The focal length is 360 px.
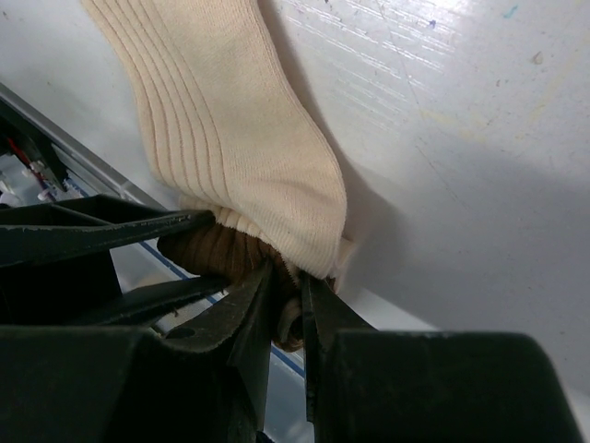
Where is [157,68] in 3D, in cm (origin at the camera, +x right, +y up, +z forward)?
(-5.3, 5.5, 13.1)

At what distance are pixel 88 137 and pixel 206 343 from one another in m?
0.23

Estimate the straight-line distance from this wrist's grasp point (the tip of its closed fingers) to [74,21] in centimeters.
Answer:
14.0

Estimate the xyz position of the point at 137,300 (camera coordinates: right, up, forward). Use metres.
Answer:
(-0.065, -0.032, 0.143)

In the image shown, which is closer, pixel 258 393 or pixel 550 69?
pixel 550 69

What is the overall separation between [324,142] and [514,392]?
0.280 ft

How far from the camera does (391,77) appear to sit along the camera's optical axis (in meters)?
0.08

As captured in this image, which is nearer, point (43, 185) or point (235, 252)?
point (235, 252)

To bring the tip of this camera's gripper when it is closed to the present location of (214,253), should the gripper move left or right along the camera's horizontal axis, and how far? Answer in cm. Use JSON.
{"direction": "left", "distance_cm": 3.1}

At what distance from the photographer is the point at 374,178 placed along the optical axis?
0.10 m

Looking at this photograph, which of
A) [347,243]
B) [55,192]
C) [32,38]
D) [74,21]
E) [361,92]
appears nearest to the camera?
[361,92]

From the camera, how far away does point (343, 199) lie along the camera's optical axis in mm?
112

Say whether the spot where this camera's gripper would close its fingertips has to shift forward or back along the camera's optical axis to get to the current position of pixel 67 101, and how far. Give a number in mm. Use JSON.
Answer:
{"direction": "forward", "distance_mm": 74}

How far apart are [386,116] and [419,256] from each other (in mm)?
47

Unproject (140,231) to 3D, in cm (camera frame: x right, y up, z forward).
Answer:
(-6.2, -0.5, 13.9)

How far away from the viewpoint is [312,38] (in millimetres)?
89

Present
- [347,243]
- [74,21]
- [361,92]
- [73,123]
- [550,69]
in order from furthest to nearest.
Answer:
[73,123]
[74,21]
[347,243]
[361,92]
[550,69]

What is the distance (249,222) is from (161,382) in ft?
0.34

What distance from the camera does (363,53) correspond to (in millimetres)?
83

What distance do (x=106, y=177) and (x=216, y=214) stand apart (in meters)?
0.16

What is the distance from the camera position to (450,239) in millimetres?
102

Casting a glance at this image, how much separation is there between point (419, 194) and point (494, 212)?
0.063ft

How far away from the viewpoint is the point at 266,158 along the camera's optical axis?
0.12 meters

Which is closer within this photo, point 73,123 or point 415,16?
point 415,16

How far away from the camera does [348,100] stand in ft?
0.31

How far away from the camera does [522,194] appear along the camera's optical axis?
0.08 metres

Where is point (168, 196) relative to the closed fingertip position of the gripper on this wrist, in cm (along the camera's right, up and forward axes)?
(-7.6, 3.3, 6.9)
